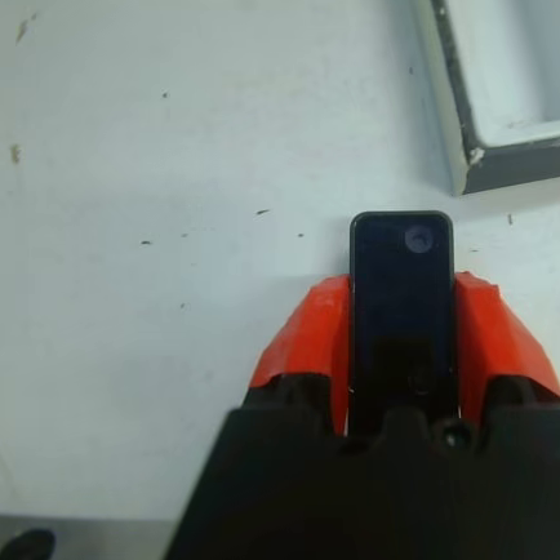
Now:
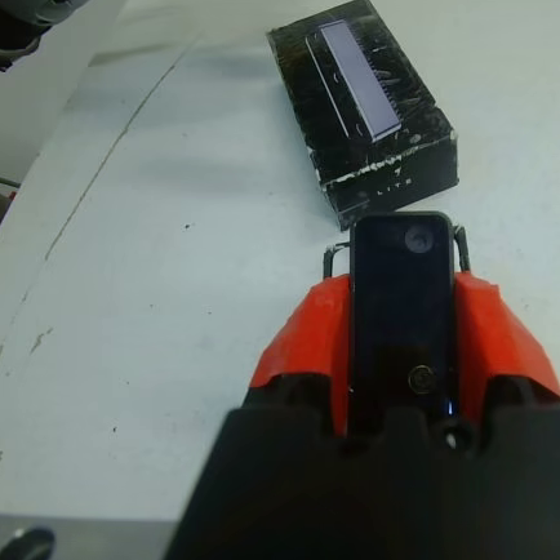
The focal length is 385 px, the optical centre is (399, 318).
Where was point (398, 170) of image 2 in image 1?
out of view
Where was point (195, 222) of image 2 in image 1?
out of view
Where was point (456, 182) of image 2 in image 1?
out of view
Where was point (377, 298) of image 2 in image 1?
moved
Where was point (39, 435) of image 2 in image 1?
[64, 119]
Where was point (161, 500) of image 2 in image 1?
[249, 152]
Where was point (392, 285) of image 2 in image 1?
moved
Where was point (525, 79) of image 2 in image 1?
out of view
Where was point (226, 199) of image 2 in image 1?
out of view
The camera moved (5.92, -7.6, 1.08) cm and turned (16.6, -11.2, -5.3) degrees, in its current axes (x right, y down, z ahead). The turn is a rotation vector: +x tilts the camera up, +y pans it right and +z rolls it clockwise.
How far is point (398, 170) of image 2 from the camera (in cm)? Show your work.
Match in image 1: out of view, so can't triangulate
Depth by eye: about 14.0 cm
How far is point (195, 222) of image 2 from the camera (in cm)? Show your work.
Match in image 1: out of view, so can't triangulate
Depth by eye: about 17.3 cm
